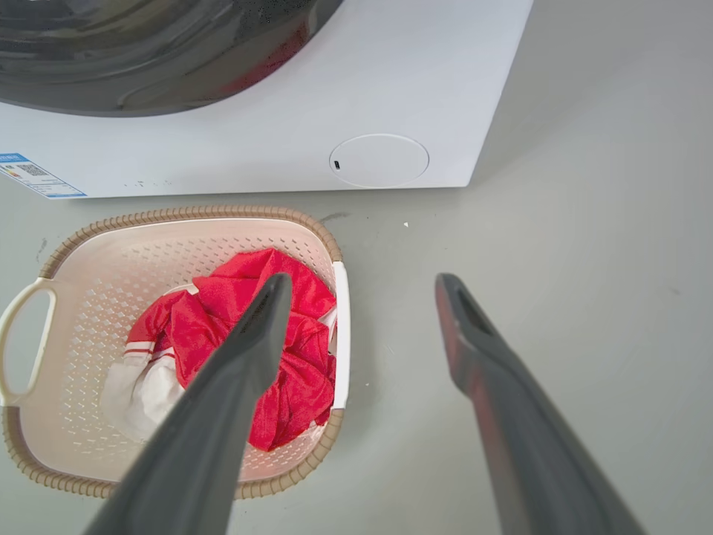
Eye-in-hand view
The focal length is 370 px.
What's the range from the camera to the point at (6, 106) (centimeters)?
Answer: roughly 34.1cm
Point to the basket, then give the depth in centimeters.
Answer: (107, 297), 40.7cm
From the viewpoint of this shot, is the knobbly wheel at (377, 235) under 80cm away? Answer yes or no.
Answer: knobbly wheel not found
